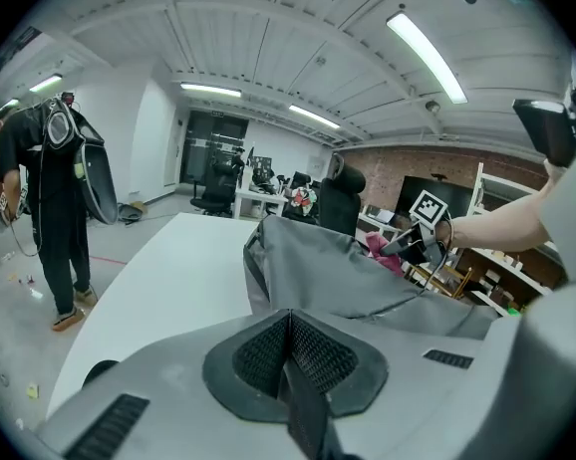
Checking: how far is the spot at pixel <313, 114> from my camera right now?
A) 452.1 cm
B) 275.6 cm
B) 275.6 cm
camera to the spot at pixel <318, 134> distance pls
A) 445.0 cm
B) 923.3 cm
A) 445.0 cm
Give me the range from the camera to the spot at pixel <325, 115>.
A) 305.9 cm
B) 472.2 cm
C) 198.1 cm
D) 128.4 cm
A) 305.9 cm
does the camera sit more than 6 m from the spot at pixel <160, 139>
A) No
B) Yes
A) No
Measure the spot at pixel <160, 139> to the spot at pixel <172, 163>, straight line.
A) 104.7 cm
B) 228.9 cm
A) 104.7 cm
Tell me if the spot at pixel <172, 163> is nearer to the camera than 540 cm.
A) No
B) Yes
B) Yes
